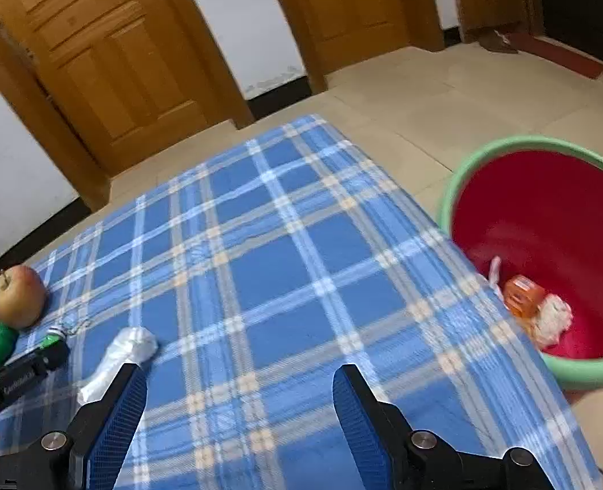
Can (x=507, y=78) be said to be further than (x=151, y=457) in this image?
Yes

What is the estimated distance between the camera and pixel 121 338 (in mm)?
219

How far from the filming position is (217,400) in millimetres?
200

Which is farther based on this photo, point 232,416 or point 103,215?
point 103,215

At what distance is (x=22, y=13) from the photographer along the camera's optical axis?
1.077 metres

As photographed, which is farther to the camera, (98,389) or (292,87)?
(292,87)

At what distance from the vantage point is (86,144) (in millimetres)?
1696

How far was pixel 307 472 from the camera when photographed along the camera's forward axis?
15.7cm

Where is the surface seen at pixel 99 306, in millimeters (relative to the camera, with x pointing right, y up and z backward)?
(-190, -56, -292)

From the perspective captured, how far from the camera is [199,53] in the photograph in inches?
59.19

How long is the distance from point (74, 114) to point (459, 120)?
6.264 feet

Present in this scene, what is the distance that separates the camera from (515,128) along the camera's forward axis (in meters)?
1.192

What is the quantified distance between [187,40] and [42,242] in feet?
4.522

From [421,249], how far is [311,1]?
1962mm

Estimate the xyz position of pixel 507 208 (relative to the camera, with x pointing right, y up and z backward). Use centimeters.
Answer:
(23.2, 4.5, -34.6)

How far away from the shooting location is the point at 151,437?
189mm

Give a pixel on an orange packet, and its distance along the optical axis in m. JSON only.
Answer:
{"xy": [523, 299], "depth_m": 0.395}

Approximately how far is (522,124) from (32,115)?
2.164m
